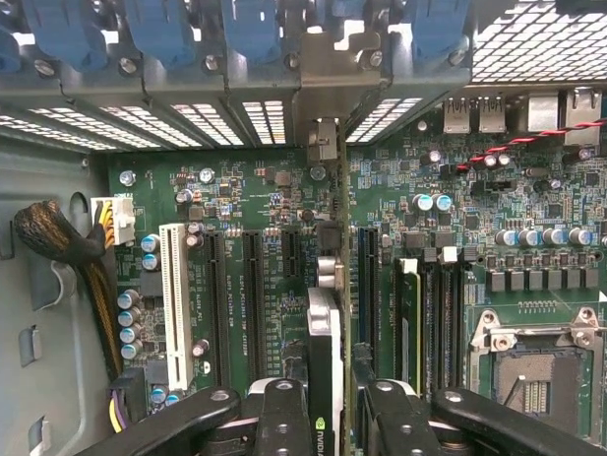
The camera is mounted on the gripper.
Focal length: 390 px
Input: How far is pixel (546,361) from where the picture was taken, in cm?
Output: About 21 cm.
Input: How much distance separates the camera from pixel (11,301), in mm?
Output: The depth is 141 mm.
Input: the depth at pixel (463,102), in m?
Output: Around 0.19 m.
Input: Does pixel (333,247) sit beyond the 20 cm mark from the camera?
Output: No.
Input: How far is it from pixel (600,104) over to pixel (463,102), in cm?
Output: Somewhere around 6 cm.
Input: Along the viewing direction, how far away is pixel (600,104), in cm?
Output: It's roughly 18 cm from the lens.
